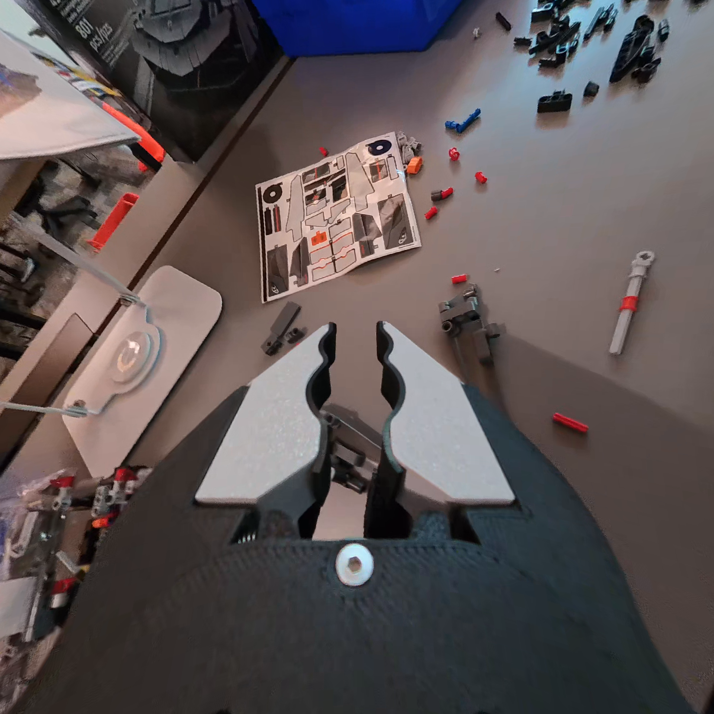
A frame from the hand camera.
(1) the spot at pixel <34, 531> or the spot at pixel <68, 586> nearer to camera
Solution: spot at pixel <68, 586>
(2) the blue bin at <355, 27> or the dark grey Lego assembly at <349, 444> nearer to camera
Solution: dark grey Lego assembly
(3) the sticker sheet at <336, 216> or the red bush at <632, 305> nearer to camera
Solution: red bush
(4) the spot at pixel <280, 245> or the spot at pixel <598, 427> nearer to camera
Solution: spot at pixel <598, 427>
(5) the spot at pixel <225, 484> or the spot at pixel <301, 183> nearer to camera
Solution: spot at pixel <225, 484>
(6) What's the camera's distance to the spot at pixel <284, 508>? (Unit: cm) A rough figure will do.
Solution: 7
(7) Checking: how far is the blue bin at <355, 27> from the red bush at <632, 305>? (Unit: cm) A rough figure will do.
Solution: 44
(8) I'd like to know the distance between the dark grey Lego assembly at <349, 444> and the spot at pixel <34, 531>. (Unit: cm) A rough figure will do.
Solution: 34
